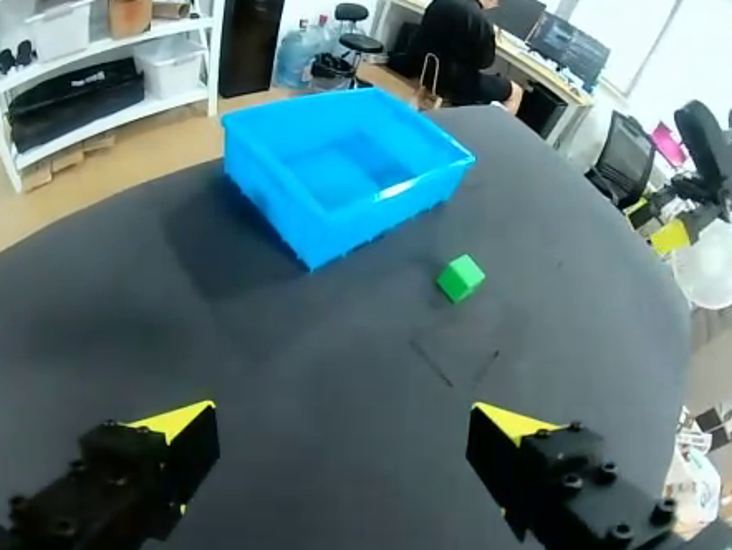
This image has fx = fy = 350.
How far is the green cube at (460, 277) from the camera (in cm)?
33.4
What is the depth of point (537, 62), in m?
1.83
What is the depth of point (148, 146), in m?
1.37
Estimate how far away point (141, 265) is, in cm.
26.5
